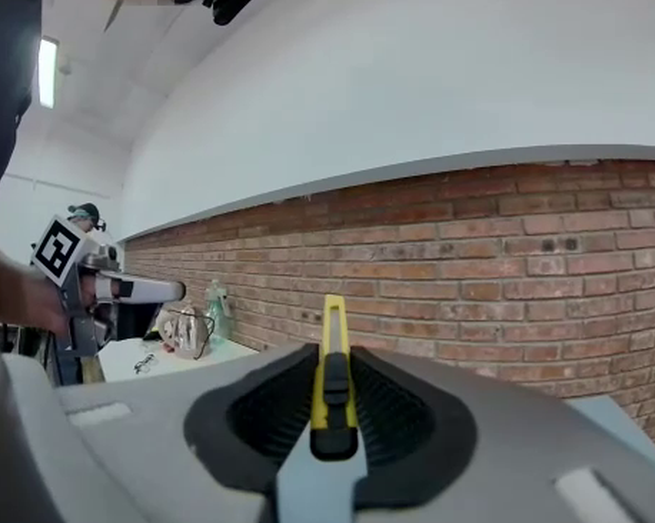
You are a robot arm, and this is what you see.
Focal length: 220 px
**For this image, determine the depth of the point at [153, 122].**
Approx. 1913 mm.

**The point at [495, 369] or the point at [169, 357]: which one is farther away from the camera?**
The point at [169, 357].

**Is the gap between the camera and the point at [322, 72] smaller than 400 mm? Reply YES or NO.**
NO.

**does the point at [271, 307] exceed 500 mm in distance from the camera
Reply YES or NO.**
YES.

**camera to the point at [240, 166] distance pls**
Approx. 822 mm.

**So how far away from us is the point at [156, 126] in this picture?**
Approx. 1775 mm.

